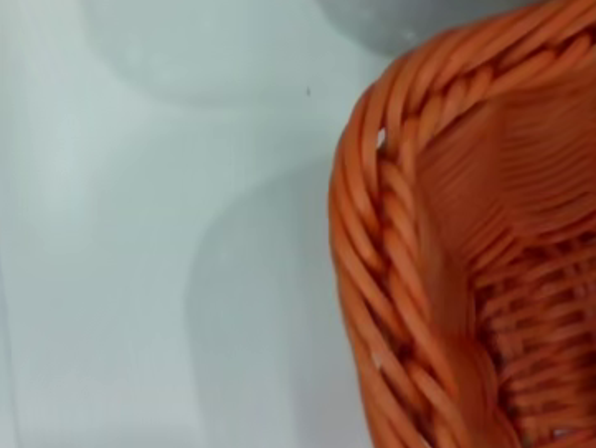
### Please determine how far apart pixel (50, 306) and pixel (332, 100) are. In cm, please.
roughly 9.4 centimetres

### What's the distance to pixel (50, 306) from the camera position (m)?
roughly 0.265 metres

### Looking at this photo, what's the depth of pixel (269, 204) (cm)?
roughly 26.9 centimetres

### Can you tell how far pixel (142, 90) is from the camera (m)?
roughly 0.272 metres

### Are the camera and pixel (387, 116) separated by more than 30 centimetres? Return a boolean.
false

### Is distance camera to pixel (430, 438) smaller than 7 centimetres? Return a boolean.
false

